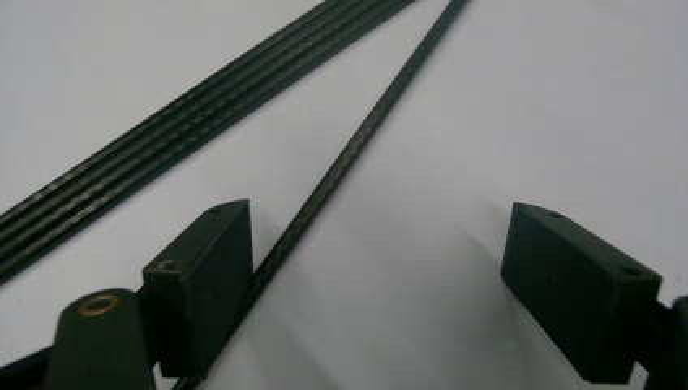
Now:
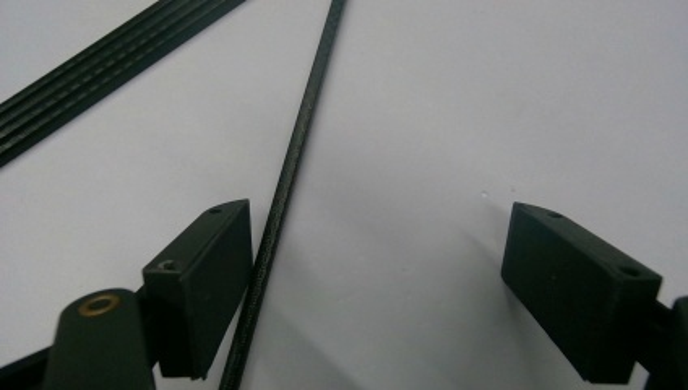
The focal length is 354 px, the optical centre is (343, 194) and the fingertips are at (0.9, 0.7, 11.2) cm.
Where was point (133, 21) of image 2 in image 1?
[223, 73]
